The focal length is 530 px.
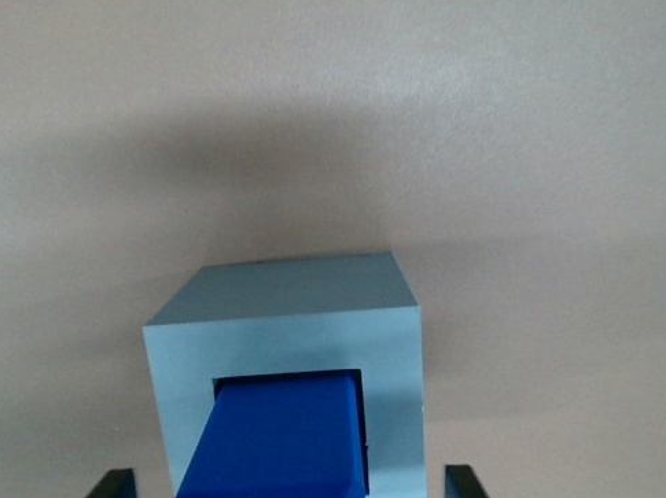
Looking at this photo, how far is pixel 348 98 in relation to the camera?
234 millimetres

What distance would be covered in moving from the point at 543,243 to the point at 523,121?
0.185 ft

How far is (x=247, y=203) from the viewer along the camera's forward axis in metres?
0.24

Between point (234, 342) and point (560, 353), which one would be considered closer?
point (234, 342)

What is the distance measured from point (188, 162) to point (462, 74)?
0.13 m

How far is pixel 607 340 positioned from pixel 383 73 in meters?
0.17

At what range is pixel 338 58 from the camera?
231 millimetres

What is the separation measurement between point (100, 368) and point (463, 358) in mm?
180

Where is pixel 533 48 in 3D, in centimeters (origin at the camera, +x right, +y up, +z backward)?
(8.6, 8.5, -23.1)

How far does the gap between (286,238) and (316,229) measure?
0.048ft

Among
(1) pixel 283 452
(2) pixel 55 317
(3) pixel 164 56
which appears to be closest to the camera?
(1) pixel 283 452

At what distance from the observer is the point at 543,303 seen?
9.97 inches

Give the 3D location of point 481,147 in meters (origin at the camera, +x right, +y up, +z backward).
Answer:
(0.066, 0.045, -0.239)

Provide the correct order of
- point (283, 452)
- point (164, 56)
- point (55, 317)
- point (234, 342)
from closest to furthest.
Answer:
point (283, 452)
point (234, 342)
point (164, 56)
point (55, 317)

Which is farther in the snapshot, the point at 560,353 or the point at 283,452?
the point at 560,353

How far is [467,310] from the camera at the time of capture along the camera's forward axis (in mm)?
254

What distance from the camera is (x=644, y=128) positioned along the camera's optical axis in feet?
0.78

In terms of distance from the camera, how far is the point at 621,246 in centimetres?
24.8

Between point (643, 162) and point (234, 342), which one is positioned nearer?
point (234, 342)

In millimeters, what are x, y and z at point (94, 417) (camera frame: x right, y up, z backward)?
(-122, -87, -264)

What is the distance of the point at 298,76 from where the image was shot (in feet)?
0.76

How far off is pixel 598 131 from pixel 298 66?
5.31 inches

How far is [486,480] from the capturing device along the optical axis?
10.71 inches
